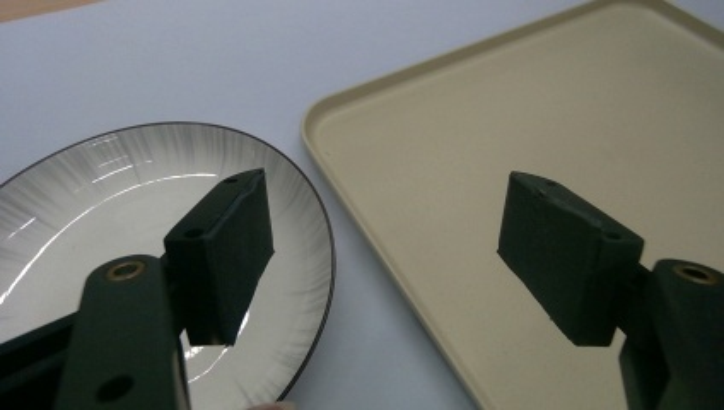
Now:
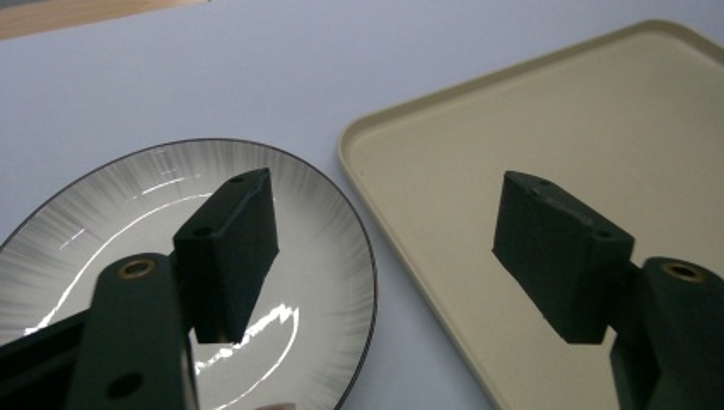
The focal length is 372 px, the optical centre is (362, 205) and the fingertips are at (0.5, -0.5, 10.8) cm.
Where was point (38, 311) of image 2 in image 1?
out of view
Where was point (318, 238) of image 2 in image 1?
[280, 218]
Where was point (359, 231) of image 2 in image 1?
[318, 209]
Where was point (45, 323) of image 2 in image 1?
out of view
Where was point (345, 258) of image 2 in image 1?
[305, 238]
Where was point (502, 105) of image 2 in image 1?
[473, 81]
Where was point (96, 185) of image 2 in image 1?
[47, 173]
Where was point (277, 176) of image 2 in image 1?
[239, 159]
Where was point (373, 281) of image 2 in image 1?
[330, 258]
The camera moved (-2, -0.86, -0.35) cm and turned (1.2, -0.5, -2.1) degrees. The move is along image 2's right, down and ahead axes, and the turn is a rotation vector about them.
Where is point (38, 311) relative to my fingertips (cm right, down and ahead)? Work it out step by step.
Match in image 1: out of view, so can't triangulate
Depth by eye ≈ 18.0 cm
Right of the camera ≈ -15.9 cm
Down from the camera ≈ 5.2 cm
From the fingertips = (right, down, depth) - fingertips = (-15.9, 5.2, 18.0) - (0.5, -0.5, 10.8) = (-16.4, 5.7, 7.2) cm
Between the fingers? no
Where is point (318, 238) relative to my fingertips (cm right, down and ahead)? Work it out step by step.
Match in image 1: (280, 218)
Lens distortion: small
With the camera's turn undone = (280, 218) rotated by (-1.2, 0.5, 2.1) degrees = (283, 223)
Shift in x = 283 - 318 = -35 px
Pixels from centre = 283 - 362 = -79 px
Depth = (focal length × move right - pixels from centre × move ahead) / shift = (372 × (-2) - (-79) × (-0.35)) / (-35) = (-744 - 27.65) / (-35) = -771.65 / (-35) = 22.0 cm
Right of the camera = (x - centre x) × depth / focal length = (318 - 362) × 22.0 / 372 = -2.6 cm
Down from the camera = (y - centre y) × depth / focal length = (238 - 205) × 22.0 / 372 = 2.0 cm
From the fingertips = (right, down, depth) - fingertips = (-2.6, 2.0, 22.0) - (0.5, -0.5, 10.8) = (-3.1, 2.5, 11.2) cm
Between the fingers? no
